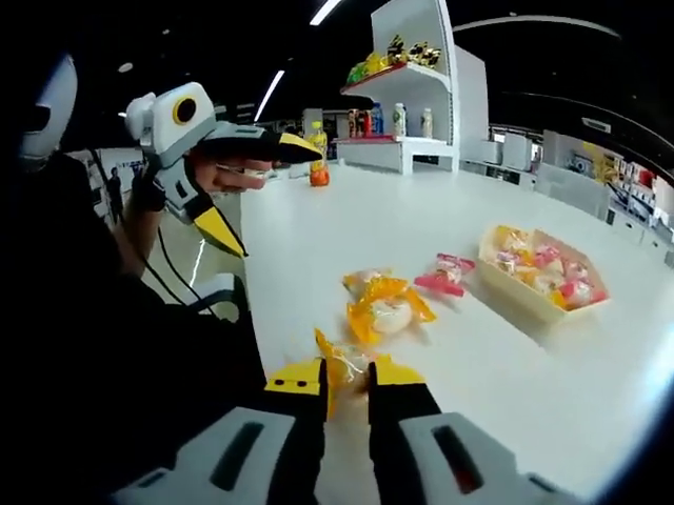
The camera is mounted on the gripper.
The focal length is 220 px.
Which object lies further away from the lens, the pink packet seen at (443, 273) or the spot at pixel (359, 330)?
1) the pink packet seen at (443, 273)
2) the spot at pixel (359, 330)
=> 1) the pink packet seen at (443, 273)
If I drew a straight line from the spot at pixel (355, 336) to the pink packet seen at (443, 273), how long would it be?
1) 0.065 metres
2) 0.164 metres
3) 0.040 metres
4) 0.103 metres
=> 4) 0.103 metres
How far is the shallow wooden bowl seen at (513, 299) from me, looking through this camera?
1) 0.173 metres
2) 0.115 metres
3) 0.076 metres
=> 1) 0.173 metres
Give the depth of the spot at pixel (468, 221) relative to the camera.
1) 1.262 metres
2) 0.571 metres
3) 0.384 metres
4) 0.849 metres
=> 3) 0.384 metres
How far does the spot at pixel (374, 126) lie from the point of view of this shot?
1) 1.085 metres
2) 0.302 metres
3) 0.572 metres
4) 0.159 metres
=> 1) 1.085 metres
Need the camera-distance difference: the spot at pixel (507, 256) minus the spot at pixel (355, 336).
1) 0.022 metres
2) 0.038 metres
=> 2) 0.038 metres
